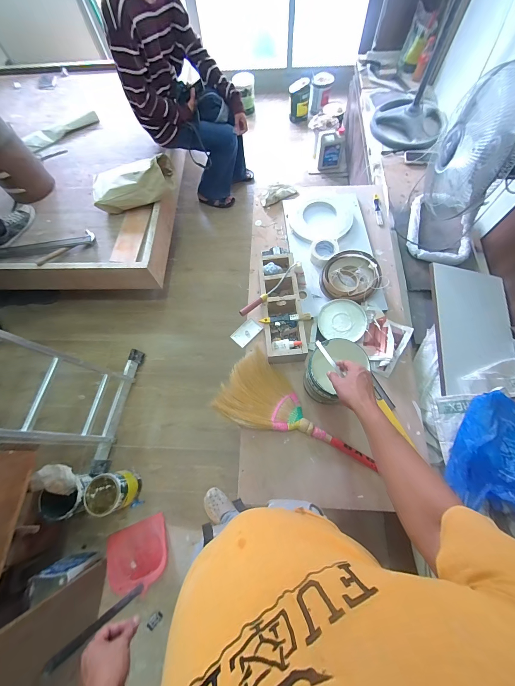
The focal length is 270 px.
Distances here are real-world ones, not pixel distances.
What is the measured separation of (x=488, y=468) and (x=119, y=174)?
202.8 cm

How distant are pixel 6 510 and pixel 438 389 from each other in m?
1.45

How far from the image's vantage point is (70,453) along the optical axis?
1462 millimetres

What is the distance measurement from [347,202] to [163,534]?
1.76m

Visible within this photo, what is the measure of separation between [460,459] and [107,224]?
193.9 centimetres

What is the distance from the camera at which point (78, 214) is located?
61.47 inches

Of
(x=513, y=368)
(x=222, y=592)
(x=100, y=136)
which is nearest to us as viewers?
(x=222, y=592)

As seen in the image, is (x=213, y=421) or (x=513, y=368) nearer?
(x=513, y=368)

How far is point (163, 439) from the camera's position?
1.46 meters

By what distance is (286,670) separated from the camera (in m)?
0.21

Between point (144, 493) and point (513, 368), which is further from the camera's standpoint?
point (144, 493)

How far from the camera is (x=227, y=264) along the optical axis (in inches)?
72.45

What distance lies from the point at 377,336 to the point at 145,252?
1187 mm

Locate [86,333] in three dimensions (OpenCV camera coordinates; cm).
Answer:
(-105.5, -6.0, 164.6)

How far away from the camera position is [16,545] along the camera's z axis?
1.15 m

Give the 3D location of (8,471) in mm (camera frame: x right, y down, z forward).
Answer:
(-747, 387, 799)

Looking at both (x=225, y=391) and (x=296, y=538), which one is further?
(x=225, y=391)

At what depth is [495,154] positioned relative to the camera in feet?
2.88

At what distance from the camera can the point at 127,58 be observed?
121.4cm

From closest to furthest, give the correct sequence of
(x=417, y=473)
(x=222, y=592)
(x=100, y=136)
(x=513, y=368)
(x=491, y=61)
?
(x=222, y=592) → (x=417, y=473) → (x=513, y=368) → (x=491, y=61) → (x=100, y=136)

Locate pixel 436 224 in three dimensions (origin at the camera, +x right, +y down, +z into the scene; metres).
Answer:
(0.811, -0.538, 1.209)

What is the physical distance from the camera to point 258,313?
3.480ft

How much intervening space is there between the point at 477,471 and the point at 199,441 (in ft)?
3.90
